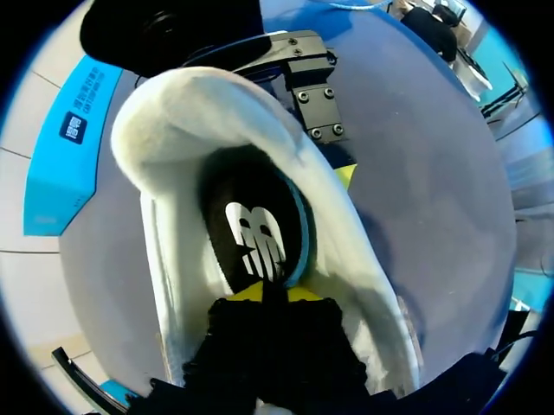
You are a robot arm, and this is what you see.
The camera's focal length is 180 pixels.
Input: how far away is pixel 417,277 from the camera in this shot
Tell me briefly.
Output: In camera coordinates, pixel 417,277 has a depth of 4.7 inches.
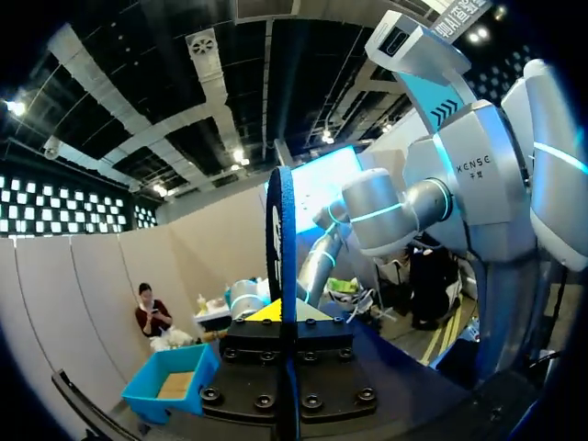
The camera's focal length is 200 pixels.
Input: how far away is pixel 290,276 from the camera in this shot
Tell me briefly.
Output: In camera coordinates, pixel 290,276 has a depth of 3.4 inches.
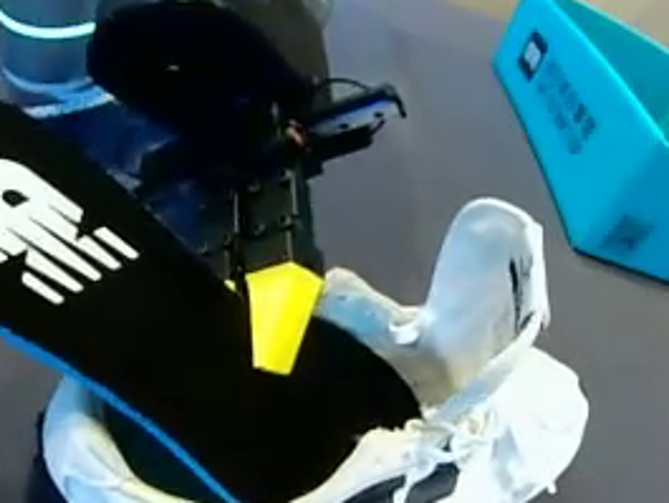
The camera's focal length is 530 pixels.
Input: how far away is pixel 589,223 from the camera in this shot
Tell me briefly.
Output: In camera coordinates, pixel 589,223 has a depth of 17.4 inches.
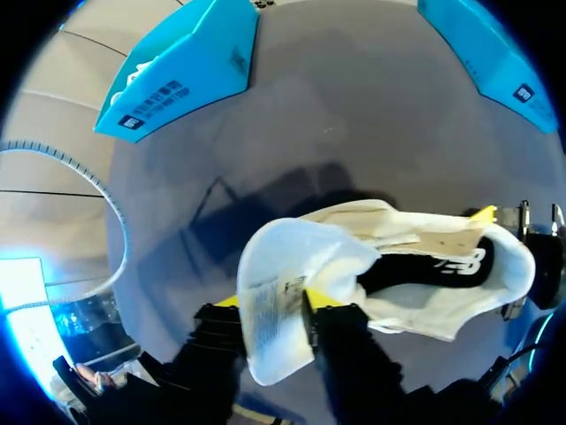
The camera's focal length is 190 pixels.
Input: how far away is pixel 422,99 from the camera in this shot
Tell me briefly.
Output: In camera coordinates, pixel 422,99 has a depth of 6.4 inches.
